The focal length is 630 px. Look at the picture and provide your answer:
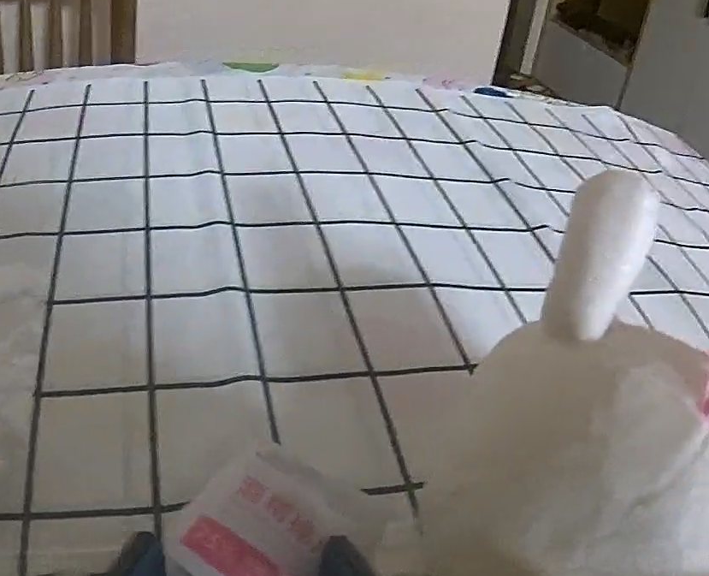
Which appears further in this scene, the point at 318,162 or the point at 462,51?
the point at 462,51

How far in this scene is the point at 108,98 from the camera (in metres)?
0.370

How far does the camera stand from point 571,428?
120mm

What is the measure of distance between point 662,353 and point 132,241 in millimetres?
212

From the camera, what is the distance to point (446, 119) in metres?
0.422

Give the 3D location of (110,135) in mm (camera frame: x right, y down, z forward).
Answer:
(-131, -89, 332)

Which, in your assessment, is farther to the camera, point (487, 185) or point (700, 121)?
point (700, 121)

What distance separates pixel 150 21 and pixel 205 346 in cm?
96.6

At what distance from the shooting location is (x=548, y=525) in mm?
115

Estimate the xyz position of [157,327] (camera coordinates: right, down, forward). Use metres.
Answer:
(-0.070, 0.013, 0.222)

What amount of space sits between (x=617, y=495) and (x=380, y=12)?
116.4 centimetres

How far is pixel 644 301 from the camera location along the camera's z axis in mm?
300

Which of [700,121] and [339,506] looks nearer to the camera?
[339,506]

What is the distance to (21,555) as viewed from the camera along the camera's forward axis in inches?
5.62

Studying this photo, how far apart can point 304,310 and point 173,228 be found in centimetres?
7.5

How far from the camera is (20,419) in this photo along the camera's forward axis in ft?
0.580

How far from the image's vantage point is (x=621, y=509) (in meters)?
0.105

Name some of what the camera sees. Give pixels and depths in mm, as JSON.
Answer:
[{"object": "pink-white tissue packet", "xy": [259, 535], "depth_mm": 149}]
